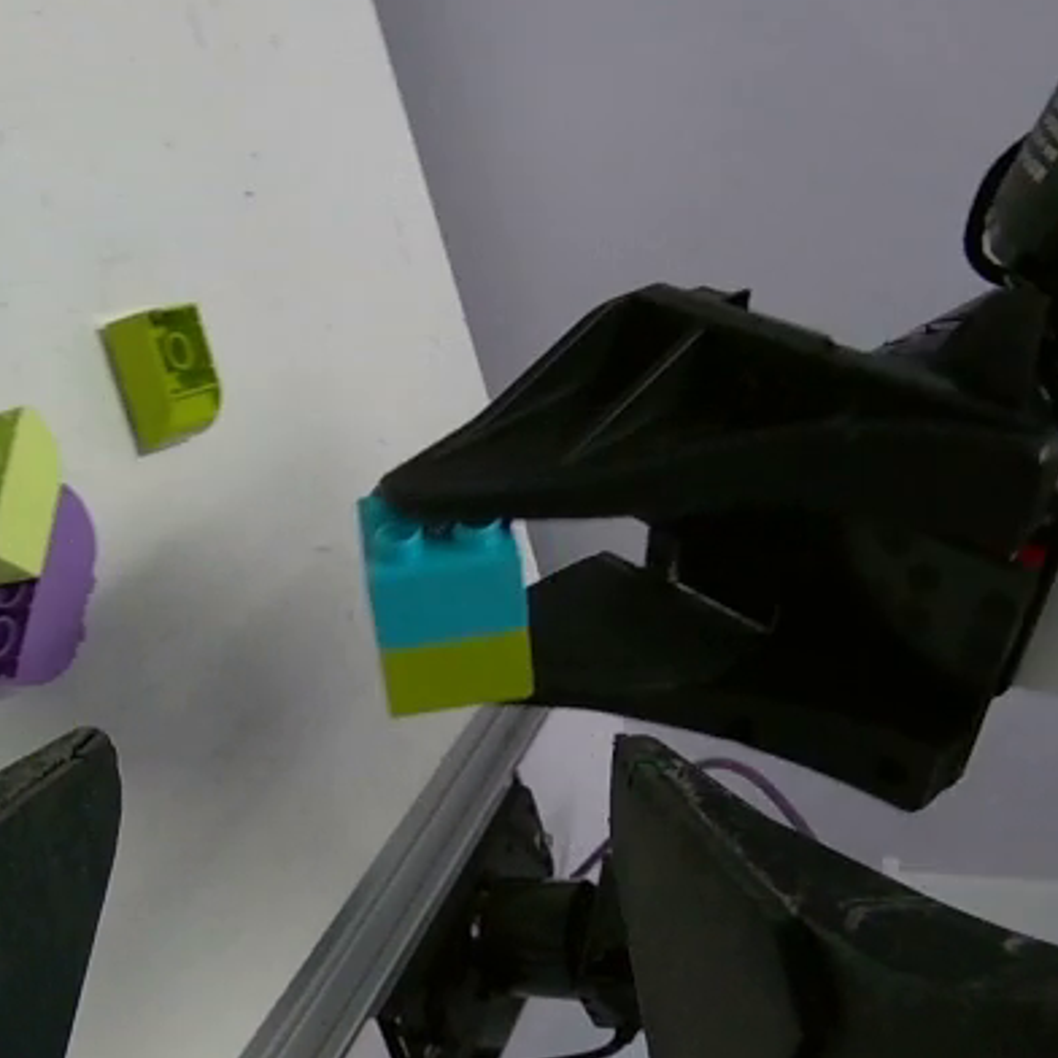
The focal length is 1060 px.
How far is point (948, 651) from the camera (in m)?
0.23
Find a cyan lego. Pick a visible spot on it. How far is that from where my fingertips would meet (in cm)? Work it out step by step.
Where the fingertips would meet: at (360, 755), depth ≈ 14.9 cm
Cyan lego: at (452, 584), depth ≈ 21.6 cm
Ahead = object depth - fingertip depth = 21.6 - 14.9 = 6.7 cm
Right of the fingertips ≈ 1.6 cm
Down from the fingertips ≈ -2.7 cm
Distance = √(ahead² + right² + down²) = √(6.7² + 1.6² + (-2.7)²) = 7.4 cm
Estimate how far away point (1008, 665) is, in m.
0.23
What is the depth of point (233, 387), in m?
0.43
